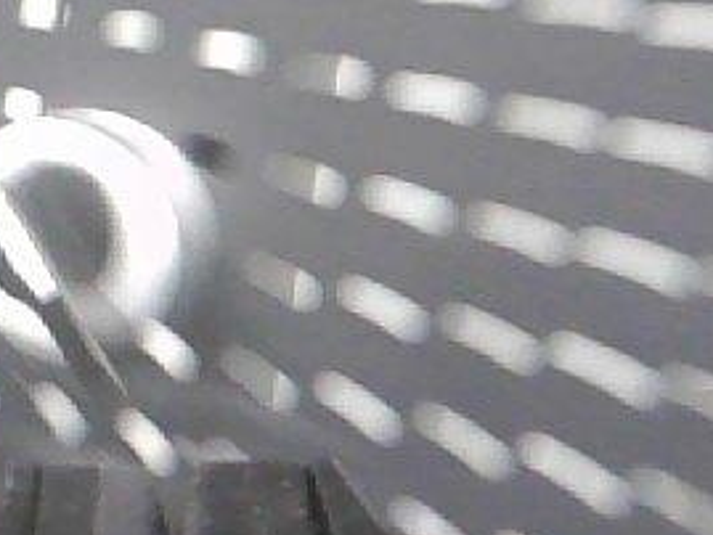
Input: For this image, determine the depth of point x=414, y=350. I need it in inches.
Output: Somewhere near 7.6 in.
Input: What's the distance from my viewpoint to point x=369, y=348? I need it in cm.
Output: The camera is 19.5 cm from point x=369, y=348.
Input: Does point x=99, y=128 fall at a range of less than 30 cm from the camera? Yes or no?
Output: Yes
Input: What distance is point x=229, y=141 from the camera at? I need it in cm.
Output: Roughly 19.5 cm.
